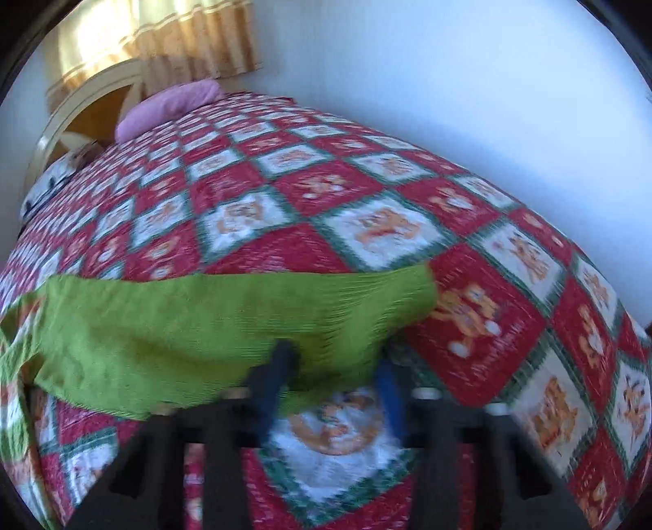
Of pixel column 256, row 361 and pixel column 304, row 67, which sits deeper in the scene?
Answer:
pixel column 304, row 67
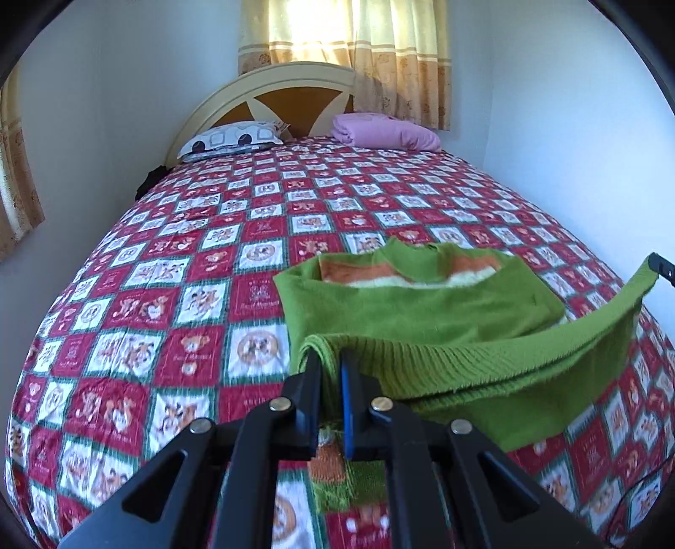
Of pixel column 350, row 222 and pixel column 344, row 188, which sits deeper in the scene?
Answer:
pixel column 344, row 188
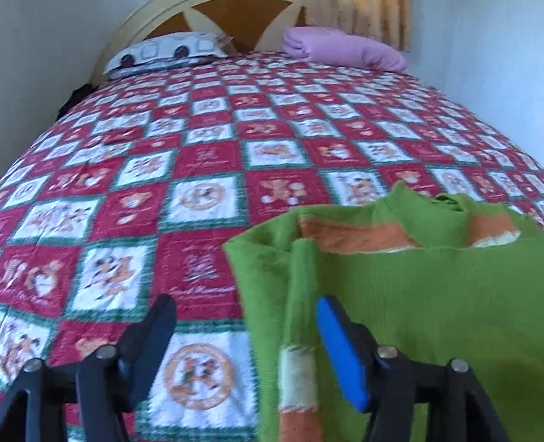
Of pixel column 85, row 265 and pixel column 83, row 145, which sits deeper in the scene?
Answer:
pixel column 83, row 145
